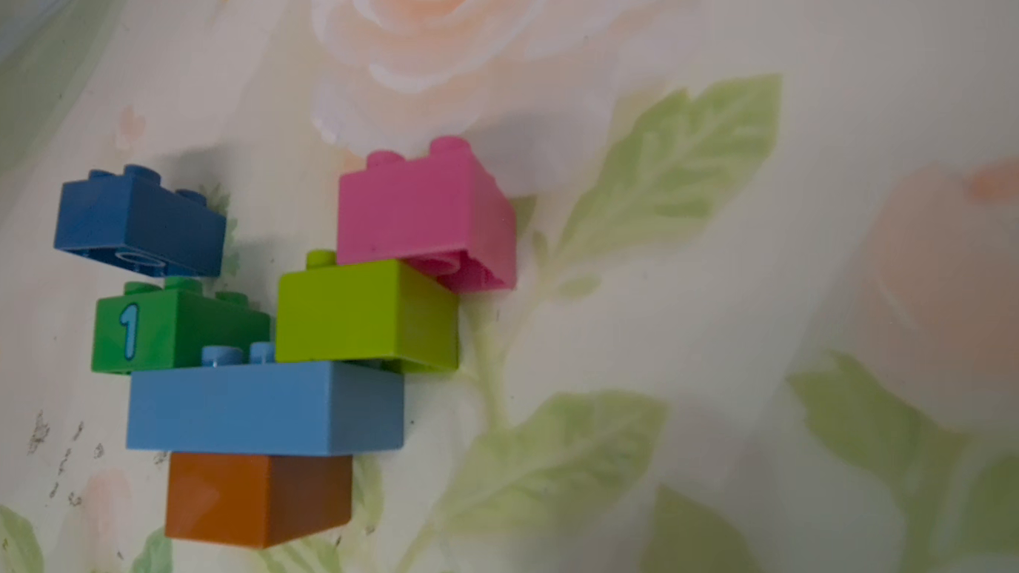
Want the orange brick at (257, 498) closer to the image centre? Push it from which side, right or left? Left
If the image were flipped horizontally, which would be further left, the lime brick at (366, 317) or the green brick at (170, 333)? The lime brick
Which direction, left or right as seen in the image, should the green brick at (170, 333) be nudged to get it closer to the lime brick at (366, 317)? Right
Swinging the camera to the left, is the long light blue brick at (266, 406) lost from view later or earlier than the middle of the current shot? Later
